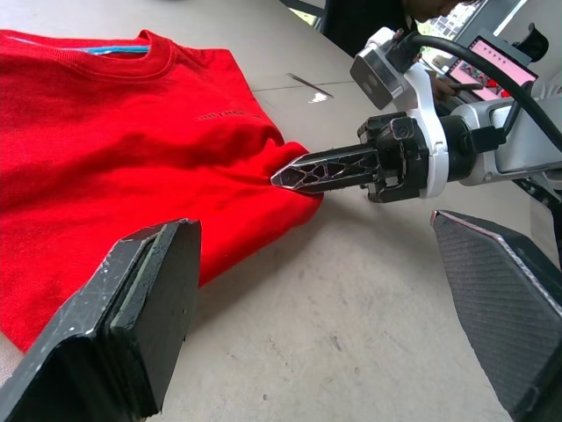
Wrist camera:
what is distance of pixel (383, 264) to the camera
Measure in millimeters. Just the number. 238
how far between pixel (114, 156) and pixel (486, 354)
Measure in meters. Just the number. 0.187
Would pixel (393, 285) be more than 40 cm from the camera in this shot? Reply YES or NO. NO
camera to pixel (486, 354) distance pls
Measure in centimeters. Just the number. 7.5
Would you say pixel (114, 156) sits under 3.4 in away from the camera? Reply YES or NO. NO
